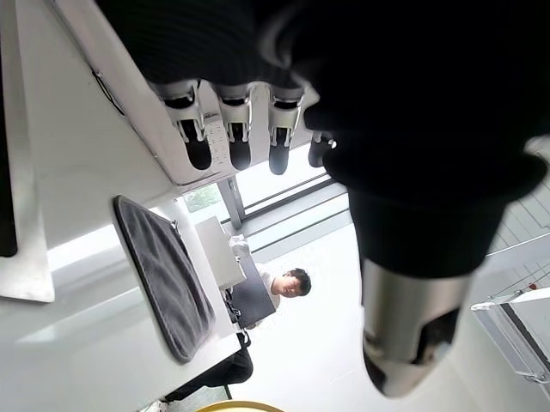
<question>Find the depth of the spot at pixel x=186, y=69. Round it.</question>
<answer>8 cm.</answer>
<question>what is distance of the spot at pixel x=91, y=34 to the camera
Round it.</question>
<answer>45 cm.</answer>
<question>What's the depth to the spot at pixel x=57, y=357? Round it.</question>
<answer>13 cm.</answer>
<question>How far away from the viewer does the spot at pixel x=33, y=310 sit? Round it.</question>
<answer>13 cm.</answer>
